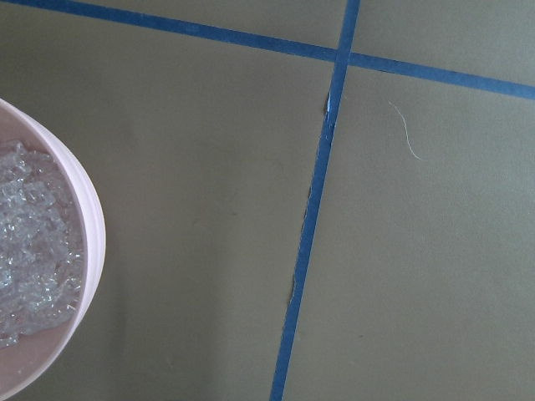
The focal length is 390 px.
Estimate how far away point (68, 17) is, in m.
0.303
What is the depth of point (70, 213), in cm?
27.6
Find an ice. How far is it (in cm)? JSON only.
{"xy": [42, 241], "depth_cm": 27.4}
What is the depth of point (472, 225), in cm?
31.6
